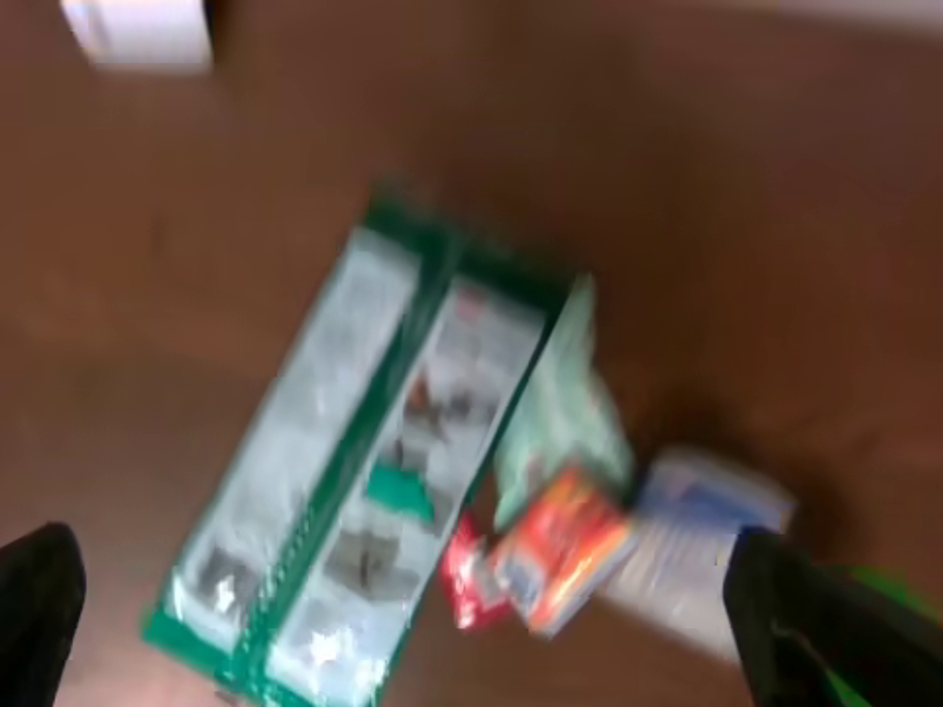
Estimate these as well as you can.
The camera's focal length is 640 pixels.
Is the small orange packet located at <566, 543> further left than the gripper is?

No.

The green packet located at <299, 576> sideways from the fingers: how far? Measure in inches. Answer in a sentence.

Seen from the wrist camera, the green packet located at <299, 576> is offset from the fingertips by 2.2in left.

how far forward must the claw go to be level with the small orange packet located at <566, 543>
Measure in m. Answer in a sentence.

Counting only the direction the gripper points, the small orange packet located at <566, 543> is ahead of the jaw tips by 0.193m.

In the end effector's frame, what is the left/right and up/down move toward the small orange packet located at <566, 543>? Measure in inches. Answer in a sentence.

The sideways and vertical offset from the gripper's axis to the small orange packet located at <566, 543> is 3.5in right and 6.3in down.

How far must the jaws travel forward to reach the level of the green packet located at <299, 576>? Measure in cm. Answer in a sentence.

Ignoring sideways offset, the green packet located at <299, 576> is ahead of the fingertips along the tool axis by 19.9cm.

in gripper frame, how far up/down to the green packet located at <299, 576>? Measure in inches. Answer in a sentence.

The up/down move of the end effector in its own frame that lines it up with the green packet located at <299, 576> is 7.5in down.

